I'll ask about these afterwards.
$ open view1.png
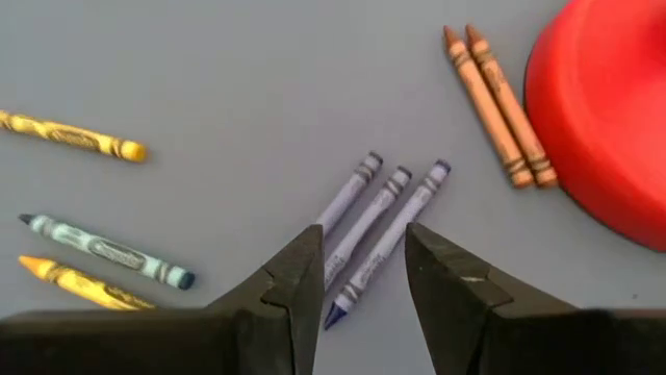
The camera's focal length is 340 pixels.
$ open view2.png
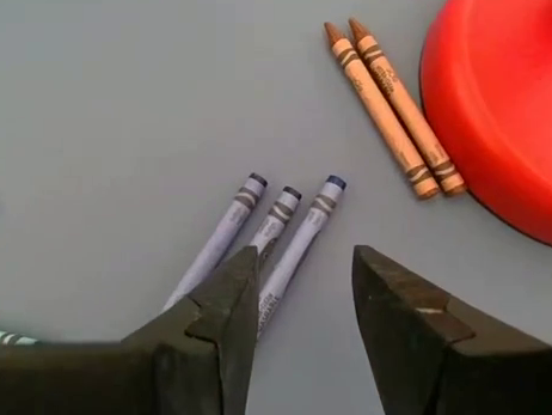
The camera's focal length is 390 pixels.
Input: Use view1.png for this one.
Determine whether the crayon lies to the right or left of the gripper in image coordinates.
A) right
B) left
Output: B
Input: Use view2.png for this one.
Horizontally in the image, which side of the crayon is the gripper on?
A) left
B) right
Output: A
